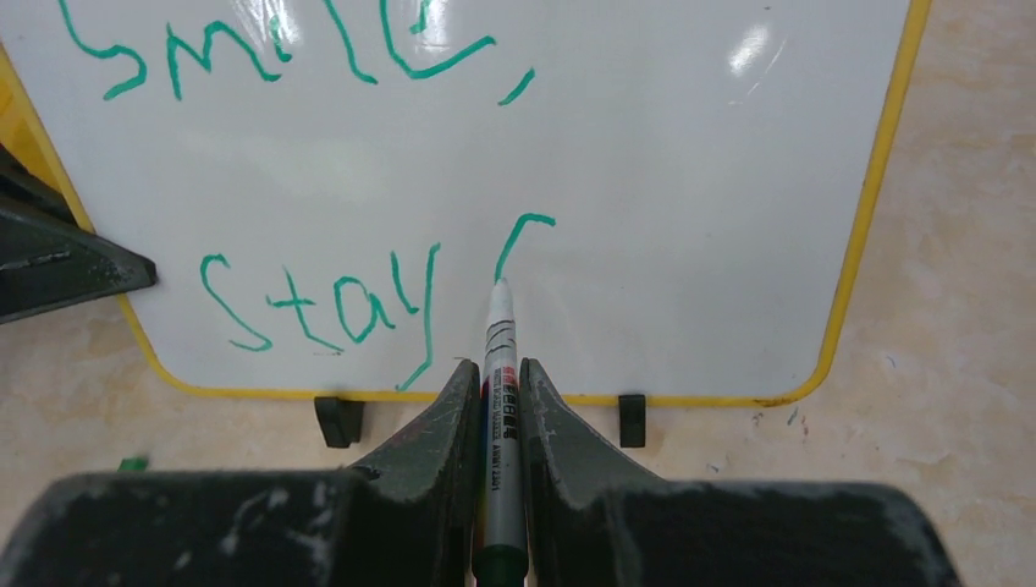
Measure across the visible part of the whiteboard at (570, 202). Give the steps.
Physical size ~ 34.9 cm
Edges: (76, 202), (872, 202)
Size in the image = 872 - 76 = 796 px
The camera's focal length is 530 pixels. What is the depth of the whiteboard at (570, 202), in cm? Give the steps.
Distance from the camera = focal length * physical size / size in the image = 530 * 34.9 / 796 = 23.2 cm
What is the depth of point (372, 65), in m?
0.202
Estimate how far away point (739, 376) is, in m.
0.252
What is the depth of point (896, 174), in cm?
33.2
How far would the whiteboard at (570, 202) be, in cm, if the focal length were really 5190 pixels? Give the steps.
Distance from the camera = focal length * physical size / size in the image = 5190 * 34.9 / 796 = 227.6 cm
